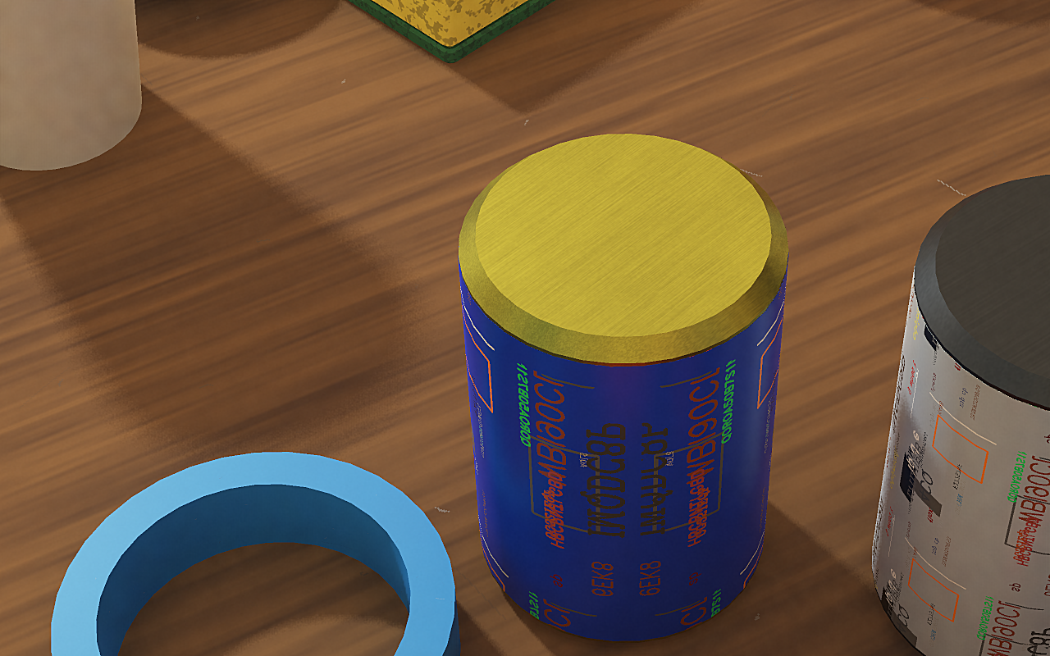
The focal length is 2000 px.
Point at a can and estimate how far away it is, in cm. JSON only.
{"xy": [623, 381], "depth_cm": 42.8}
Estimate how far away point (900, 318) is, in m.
0.577
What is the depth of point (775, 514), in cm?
52.9
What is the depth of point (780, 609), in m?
0.507
